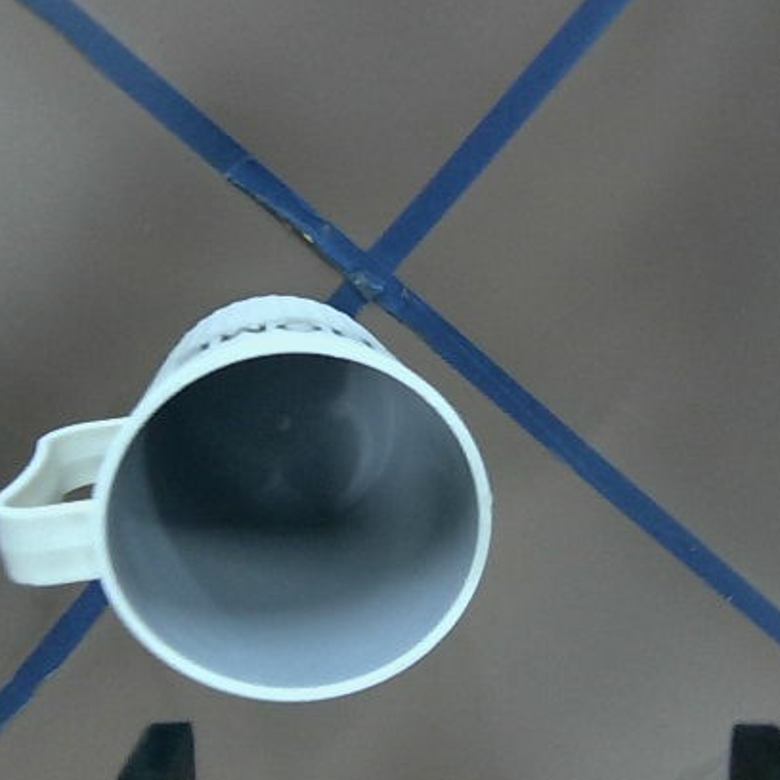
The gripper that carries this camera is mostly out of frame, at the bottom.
Q1. What's the remaining forward stroke to the cup located at [280, 526]?
A: 9.1 in
B: 4.9 in
A1. B

Q2. State whether the cup located at [280, 526] appears left or right of the gripper.
A: left
B: right
A2. A

Q3. vertical offset, wrist-cam image, gripper line to the cup located at [280, 526]
A3. up 0.5 in

